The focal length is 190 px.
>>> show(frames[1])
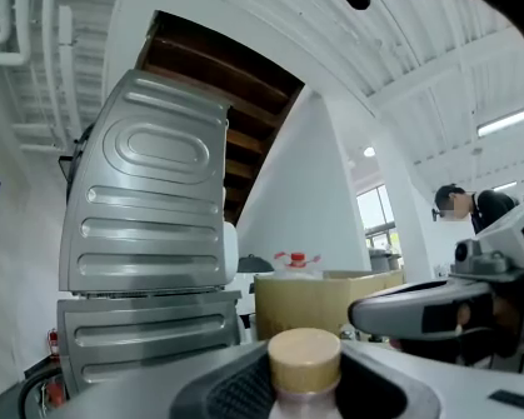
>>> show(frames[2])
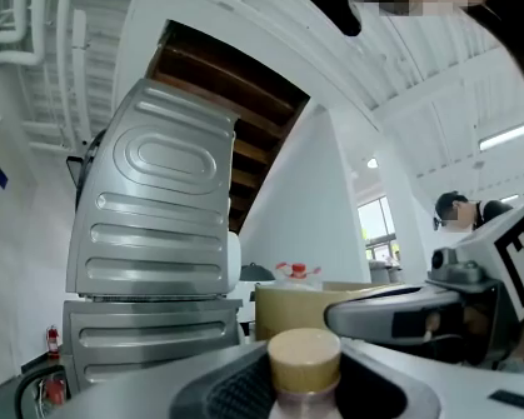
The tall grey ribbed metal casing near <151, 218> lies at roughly 544 millimeters from the camera.
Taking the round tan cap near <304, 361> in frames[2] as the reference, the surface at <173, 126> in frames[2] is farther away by 631 millimeters.
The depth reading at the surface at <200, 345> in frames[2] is 457 millimeters.
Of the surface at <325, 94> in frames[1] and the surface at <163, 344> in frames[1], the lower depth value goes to the surface at <163, 344> in frames[1].
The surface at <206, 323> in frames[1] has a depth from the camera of 479 millimeters.
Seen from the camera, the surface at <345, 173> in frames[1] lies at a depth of 1191 millimeters.
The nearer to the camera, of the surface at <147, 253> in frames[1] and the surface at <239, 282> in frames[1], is the surface at <147, 253> in frames[1].
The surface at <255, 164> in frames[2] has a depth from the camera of 1839 millimeters.
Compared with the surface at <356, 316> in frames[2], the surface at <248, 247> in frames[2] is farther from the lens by 2102 millimeters.
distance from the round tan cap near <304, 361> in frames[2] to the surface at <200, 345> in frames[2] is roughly 542 millimeters
